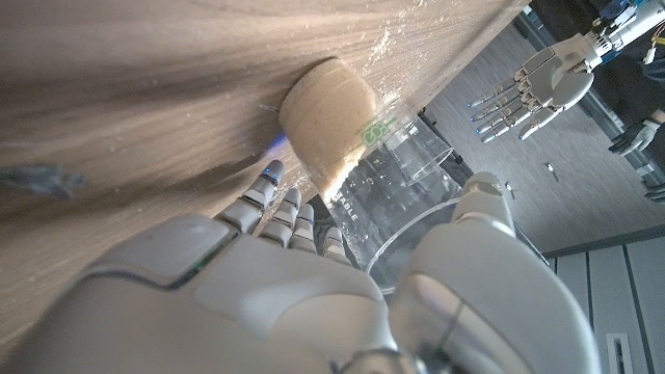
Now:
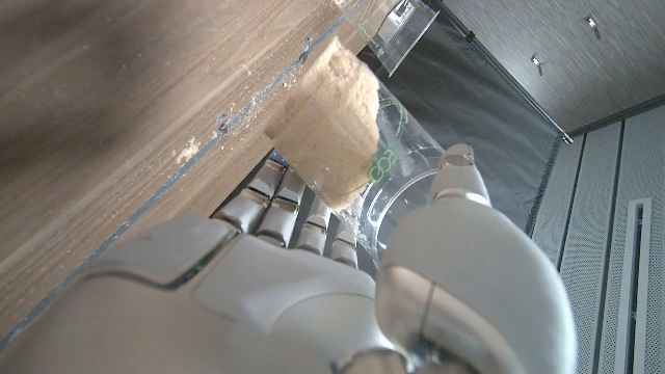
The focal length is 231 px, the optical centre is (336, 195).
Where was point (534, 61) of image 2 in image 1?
[508, 187]
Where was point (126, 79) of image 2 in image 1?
[248, 161]
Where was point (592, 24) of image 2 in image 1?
[551, 169]
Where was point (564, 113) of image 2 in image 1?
[535, 235]
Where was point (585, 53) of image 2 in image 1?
[548, 189]
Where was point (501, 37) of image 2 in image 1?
[480, 163]
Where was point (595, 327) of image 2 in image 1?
out of view
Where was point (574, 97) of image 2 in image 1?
[542, 223]
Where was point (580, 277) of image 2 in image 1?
out of view
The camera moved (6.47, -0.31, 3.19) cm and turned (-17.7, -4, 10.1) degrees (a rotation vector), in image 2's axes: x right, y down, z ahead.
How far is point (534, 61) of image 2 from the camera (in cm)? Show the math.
In image 1: (508, 187)
Lens distortion: small, but non-square pixels can throw off triangulation
Depth ≈ 169.7 cm
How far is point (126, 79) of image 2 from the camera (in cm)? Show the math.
In image 1: (248, 161)
Lens distortion: small, but non-square pixels can throw off triangulation
Depth ≈ 14.3 cm
